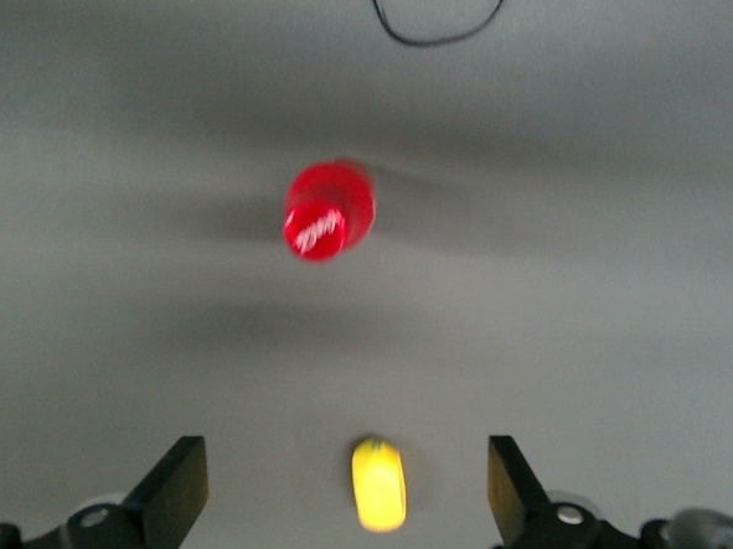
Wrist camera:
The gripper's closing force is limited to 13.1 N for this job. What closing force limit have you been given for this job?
The closing force limit is 13.1 N.
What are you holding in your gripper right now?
Nothing, it's open
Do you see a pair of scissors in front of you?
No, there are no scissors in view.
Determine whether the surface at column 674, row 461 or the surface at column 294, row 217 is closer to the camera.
The surface at column 294, row 217.
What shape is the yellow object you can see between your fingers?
It is an oblong shape with rounded ends.
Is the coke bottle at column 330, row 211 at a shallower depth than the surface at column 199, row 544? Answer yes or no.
Yes.
